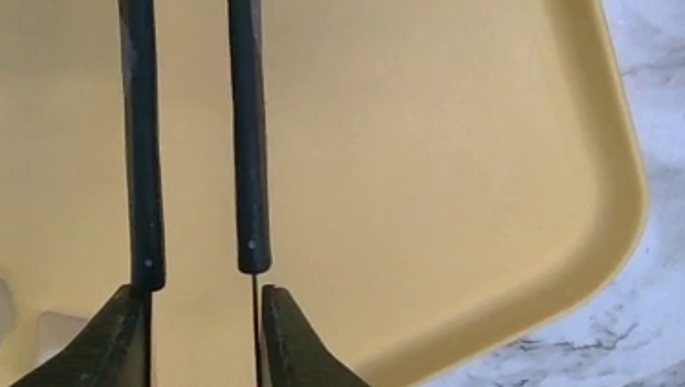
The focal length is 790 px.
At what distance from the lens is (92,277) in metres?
0.218

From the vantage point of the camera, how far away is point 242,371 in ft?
0.811

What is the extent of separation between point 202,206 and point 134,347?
110 mm

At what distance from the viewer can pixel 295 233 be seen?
0.228m

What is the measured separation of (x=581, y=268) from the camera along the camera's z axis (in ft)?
0.831

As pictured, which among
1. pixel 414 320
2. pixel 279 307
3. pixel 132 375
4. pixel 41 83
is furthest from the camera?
pixel 414 320

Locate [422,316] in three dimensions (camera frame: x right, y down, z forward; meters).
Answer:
(0.024, 0.039, 0.254)

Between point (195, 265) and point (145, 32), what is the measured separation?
108 mm

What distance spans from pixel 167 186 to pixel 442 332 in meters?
0.102

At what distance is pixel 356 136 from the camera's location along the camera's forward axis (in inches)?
8.59

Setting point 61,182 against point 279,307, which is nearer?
point 279,307

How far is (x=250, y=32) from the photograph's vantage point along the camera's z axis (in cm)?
12.9

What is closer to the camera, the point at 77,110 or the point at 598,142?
the point at 77,110

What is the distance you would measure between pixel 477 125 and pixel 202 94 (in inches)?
3.03

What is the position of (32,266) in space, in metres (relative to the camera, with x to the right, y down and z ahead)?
(-0.086, 0.020, 0.211)

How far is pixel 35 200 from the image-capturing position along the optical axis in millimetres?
202

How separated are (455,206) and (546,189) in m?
0.028

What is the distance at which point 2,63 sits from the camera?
0.183 metres

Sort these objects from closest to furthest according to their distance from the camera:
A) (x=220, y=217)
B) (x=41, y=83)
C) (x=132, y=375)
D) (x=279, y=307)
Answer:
(x=132, y=375) → (x=279, y=307) → (x=41, y=83) → (x=220, y=217)

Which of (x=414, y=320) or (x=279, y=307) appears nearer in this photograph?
(x=279, y=307)

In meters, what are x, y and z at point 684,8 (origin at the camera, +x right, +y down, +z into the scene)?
(0.091, -0.050, 0.227)

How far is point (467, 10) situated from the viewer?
20.9 cm

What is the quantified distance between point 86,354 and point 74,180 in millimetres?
110
